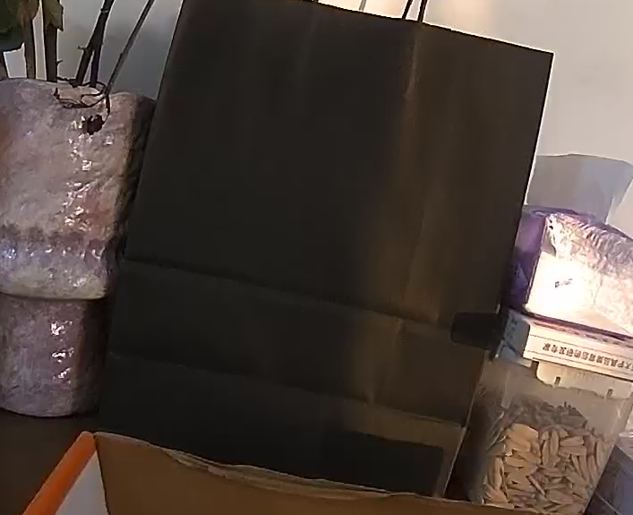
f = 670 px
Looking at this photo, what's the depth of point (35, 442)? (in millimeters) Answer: 409 millimeters.
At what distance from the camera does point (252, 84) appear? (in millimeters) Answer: 434 millimeters.
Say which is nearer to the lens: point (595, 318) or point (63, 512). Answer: Point (63, 512).
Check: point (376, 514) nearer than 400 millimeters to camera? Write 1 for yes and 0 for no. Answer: 1
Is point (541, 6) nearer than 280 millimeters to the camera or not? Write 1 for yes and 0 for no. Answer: 0
